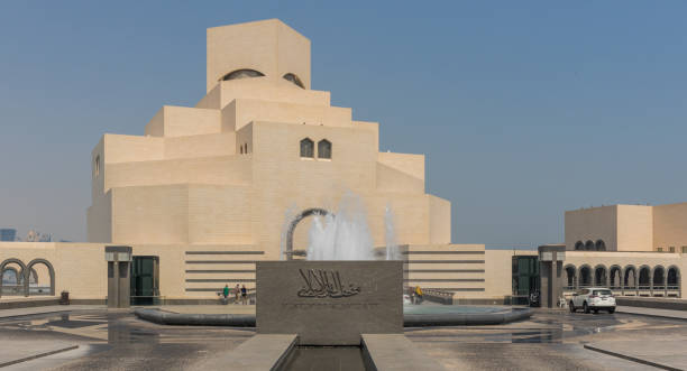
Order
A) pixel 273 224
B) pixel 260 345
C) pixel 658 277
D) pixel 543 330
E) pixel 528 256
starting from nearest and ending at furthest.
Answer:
1. pixel 260 345
2. pixel 543 330
3. pixel 528 256
4. pixel 273 224
5. pixel 658 277

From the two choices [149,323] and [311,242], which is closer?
[149,323]

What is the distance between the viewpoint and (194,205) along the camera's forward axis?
155 ft

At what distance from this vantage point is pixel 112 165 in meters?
53.3

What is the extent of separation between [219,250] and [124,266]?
8.75m

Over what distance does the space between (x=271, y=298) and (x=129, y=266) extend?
21366 mm

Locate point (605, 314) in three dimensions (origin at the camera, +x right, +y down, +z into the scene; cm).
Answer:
(1304, 642, 3262)

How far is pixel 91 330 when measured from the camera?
24.9 meters

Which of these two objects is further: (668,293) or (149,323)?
(668,293)

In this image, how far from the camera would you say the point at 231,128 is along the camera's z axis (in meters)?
53.4

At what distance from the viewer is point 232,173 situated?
49312 millimetres

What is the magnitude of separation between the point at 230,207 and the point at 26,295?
14677mm

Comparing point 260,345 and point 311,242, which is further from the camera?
point 311,242

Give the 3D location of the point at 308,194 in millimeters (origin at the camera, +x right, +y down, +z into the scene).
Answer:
(-2674, 679, 49594)

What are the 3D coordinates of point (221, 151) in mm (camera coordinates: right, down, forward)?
(-9709, -2685, 52281)

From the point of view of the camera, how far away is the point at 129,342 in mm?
20516

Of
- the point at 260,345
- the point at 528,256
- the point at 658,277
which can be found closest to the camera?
the point at 260,345

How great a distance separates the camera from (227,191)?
4794 centimetres

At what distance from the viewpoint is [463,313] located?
25750mm

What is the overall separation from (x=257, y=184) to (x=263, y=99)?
30.6 ft

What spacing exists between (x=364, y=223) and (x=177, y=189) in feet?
46.4

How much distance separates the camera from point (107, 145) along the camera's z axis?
177 ft

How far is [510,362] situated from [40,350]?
490 inches
